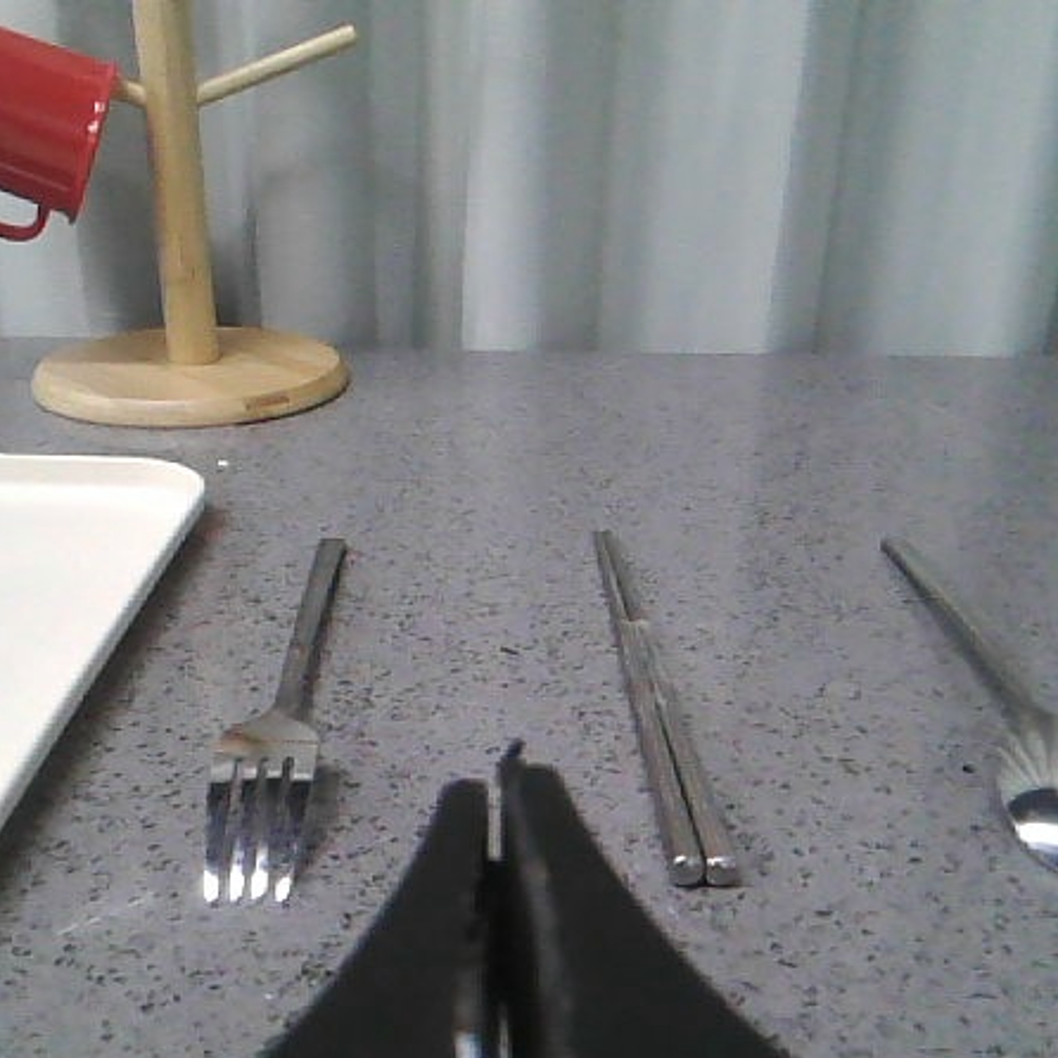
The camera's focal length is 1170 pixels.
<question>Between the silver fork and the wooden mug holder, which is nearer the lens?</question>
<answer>the silver fork</answer>
